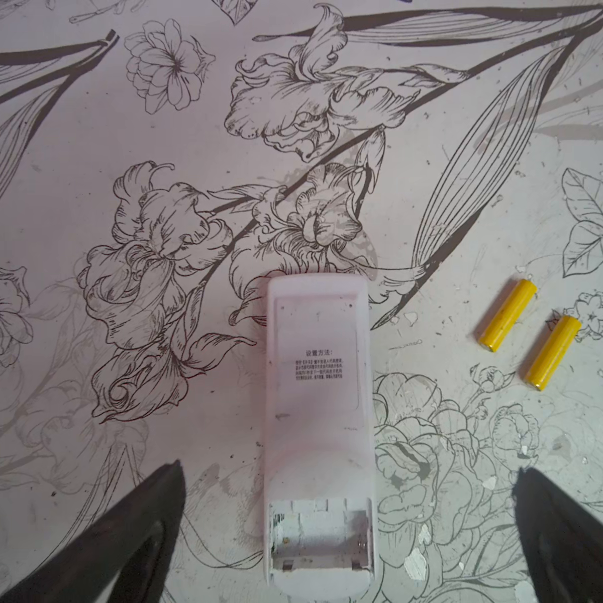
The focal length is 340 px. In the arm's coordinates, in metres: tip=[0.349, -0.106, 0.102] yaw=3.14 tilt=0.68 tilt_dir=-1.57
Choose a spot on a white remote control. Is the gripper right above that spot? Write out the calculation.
White remote control: pixel (319, 398)
Where the gripper would land: (343, 438)
Error right in the picture ≈ -0.012 m
Error up in the picture ≈ 0.018 m
Picture right, in the arm's axes = (cos(yaw), sin(yaw)) = (cos(3.14), sin(3.14)) = (-1.000, 0.002)
Picture up, in the arm's axes = (-sin(yaw), cos(yaw)) = (-0.002, -1.000)
Move = error right × picture right + error up × picture up = -0.012 × (-1.000, 0.002) + 0.018 × (-0.002, -1.000) = (0.012, -0.018) m
New position = tip + move = (0.349, -0.106) + (0.012, -0.018) = (0.361, -0.124) m
Length of the move = √(0.012² + (-0.018)²) = 0.022 m
Lined up (within 0.02 m)? 0.022 ≥ 0.02, so no
